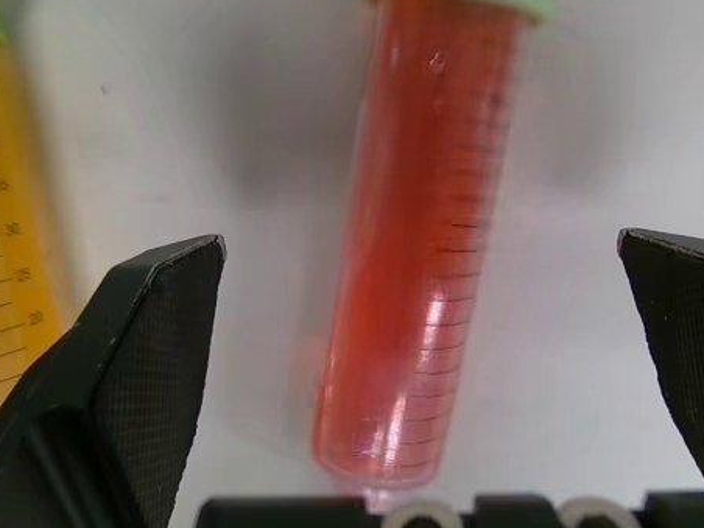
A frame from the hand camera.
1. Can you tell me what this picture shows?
A red, see-through tube with measuring lines lies on a pale surface between two black gripper fingers, with part of a yellow one with numbers at the left edge.
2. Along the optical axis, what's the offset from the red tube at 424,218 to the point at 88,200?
23 millimeters.
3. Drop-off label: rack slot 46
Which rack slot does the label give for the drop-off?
The label gives rack slot 46.
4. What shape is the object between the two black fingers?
A long cylinder
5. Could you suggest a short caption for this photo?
Gripper over a graduated tube
